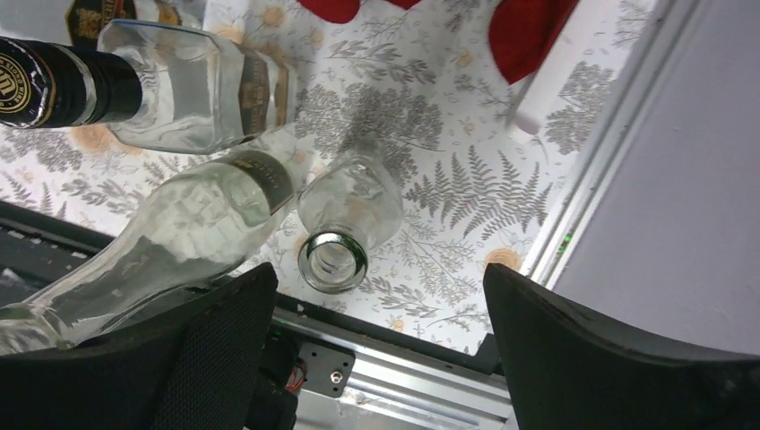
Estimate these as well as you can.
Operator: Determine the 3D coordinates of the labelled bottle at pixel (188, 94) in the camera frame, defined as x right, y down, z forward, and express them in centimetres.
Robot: (-9.9, -6.4, 19.6)
